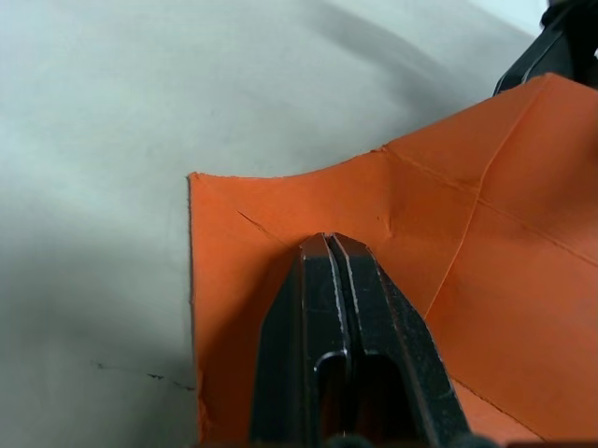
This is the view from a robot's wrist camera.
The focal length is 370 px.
From the viewpoint of this photo, pixel (98,99) is 10.9 cm away.
A straight line from pixel (15,126) to pixel (64,49) would be 3.4 cm long.
From the viewpoint of this photo, pixel (487,170) is 10.8 cm away.
In this photo, of pixel (216,301) and pixel (64,49), the one closer to the camera is pixel (216,301).
The distance from the camera to pixel (479,179) is 10.7 cm.
The range from the camera to pixel (180,166) is 10.6 cm.
From the lens, pixel (15,126) is about 9.7 cm away.
Between pixel (487,170) and pixel (216,301), the distance is 8.5 cm.
